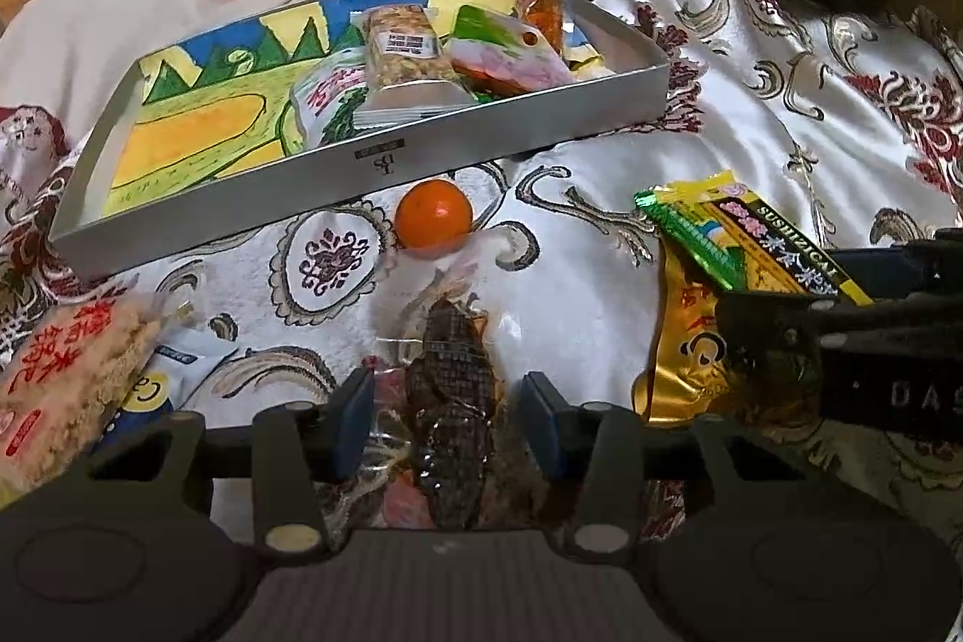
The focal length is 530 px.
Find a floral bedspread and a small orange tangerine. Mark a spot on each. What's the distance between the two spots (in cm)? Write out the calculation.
Floral bedspread: pixel (868, 128), depth ≈ 23.6 cm
Small orange tangerine: pixel (434, 215), depth ≈ 22.3 cm
Offset in the image plane ≈ 26.6 cm
Depth offset = 23.6 - 22.3 = 1.3 cm
Total distance = √(offset in the image plane² + depth offset²) = √(26.6² + 1.3²) = 26.6 cm
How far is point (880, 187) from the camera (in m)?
0.211
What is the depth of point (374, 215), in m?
0.252
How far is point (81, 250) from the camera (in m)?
0.228
